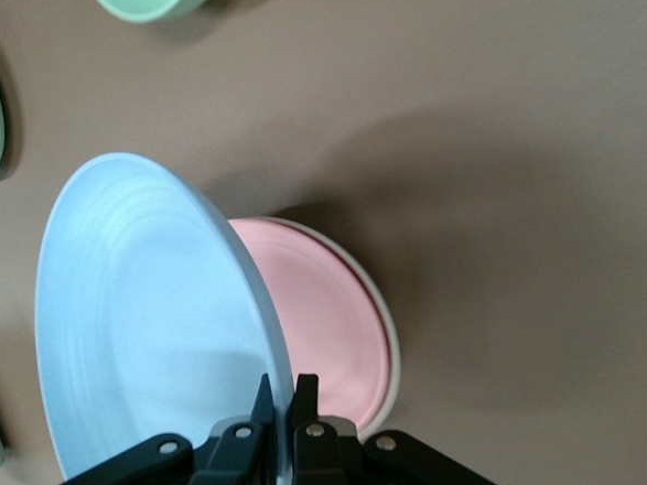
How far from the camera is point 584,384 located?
270 millimetres

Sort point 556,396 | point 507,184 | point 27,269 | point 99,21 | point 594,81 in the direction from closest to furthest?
1. point 594,81
2. point 507,184
3. point 556,396
4. point 99,21
5. point 27,269

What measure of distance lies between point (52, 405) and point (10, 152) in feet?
1.349

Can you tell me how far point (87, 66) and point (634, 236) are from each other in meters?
0.466

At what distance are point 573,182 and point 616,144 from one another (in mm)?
27

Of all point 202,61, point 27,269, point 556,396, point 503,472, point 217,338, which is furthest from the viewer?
point 27,269

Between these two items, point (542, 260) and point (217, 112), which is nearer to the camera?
point (542, 260)

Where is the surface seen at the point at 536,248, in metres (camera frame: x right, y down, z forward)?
(0.130, 0.004, 0.262)

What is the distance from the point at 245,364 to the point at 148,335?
6.7 cm

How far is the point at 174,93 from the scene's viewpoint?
14.34 inches

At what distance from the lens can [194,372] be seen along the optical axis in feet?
0.672

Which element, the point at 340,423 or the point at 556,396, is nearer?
the point at 340,423

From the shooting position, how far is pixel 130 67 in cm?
38.0

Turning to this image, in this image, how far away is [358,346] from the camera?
30.9 centimetres

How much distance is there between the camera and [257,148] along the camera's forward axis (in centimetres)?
33.9

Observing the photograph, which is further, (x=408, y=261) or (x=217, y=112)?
(x=217, y=112)

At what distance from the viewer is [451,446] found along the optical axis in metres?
0.330

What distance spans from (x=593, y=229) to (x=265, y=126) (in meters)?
0.233

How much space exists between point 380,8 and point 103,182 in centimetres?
19.6

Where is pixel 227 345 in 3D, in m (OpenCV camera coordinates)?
(-0.043, 0.046, 0.190)

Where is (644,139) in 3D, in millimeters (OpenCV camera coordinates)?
(167, -54, 222)

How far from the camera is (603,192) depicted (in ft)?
0.778

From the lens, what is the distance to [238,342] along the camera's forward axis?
7.34 inches
